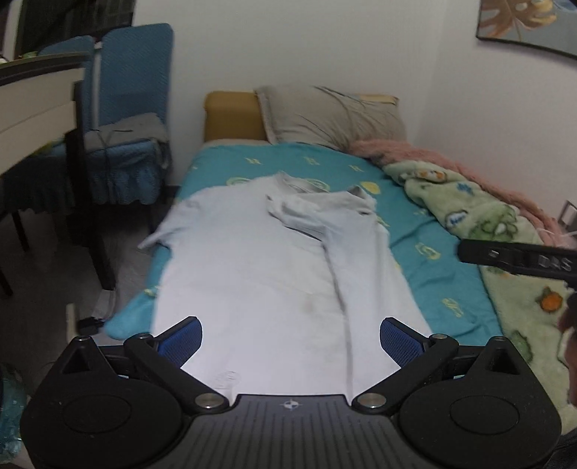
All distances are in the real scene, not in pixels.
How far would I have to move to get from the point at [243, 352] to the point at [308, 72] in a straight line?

About 1.295 metres.

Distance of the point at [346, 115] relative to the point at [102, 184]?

~1.039 metres

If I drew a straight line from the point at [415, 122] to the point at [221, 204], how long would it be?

The distance is about 1.288 metres.

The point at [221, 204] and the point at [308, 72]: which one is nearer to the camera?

Going with the point at [221, 204].

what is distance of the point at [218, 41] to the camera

Its depth is about 1.067 metres.

